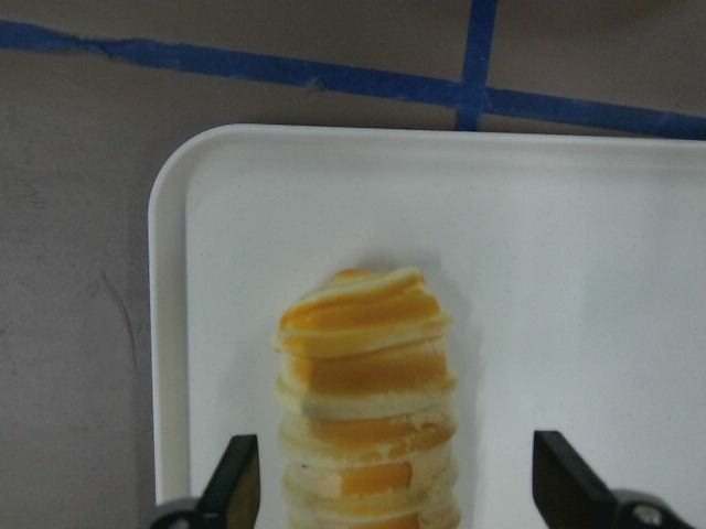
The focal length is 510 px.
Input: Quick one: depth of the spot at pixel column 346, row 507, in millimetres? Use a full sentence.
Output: From the viewpoint of this photo, the spot at pixel column 346, row 507 is 174 mm away.
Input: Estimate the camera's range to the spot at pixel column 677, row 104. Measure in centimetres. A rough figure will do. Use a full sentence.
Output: The spot at pixel column 677, row 104 is at a depth of 21 cm.
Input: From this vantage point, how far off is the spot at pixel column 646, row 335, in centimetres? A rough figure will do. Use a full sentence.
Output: In this image, the depth of the spot at pixel column 646, row 335 is roughly 22 cm.
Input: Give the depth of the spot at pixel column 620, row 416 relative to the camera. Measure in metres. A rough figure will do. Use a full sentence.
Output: The estimated depth of the spot at pixel column 620, row 416 from the camera is 0.22 m.
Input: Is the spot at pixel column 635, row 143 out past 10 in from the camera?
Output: no
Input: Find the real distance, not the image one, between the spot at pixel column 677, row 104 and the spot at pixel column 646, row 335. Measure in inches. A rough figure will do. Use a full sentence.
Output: As the crow flies, the spot at pixel column 677, row 104 to the spot at pixel column 646, row 335 is 4 in.
